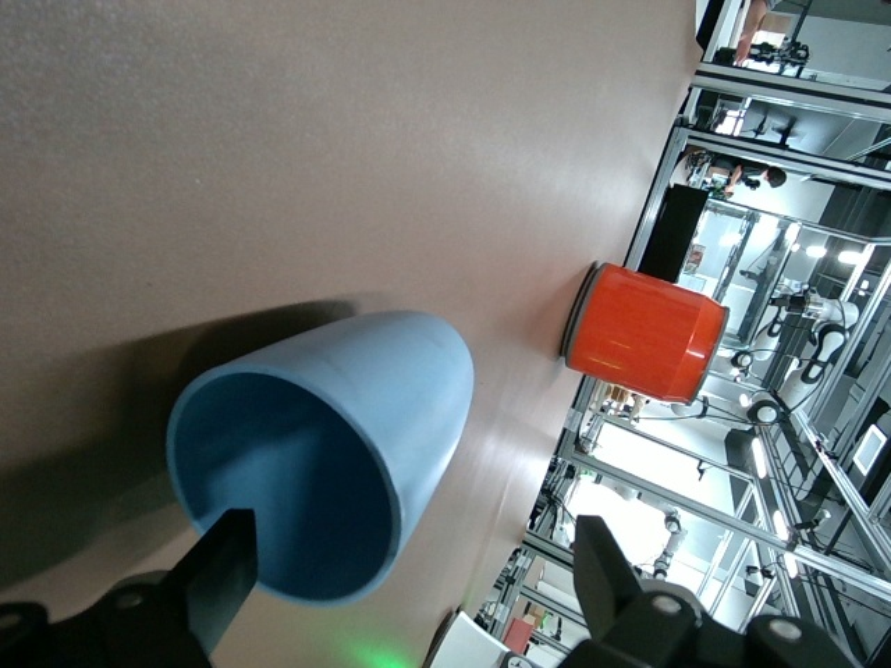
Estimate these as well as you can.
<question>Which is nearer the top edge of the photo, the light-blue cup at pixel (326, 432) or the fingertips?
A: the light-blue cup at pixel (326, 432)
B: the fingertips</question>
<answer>A</answer>
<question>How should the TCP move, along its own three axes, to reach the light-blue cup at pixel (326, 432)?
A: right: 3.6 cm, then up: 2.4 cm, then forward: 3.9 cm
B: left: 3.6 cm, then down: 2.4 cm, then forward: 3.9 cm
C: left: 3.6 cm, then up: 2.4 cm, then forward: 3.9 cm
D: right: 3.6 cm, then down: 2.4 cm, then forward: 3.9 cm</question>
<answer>C</answer>
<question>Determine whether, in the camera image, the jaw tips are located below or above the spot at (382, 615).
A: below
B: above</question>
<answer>B</answer>
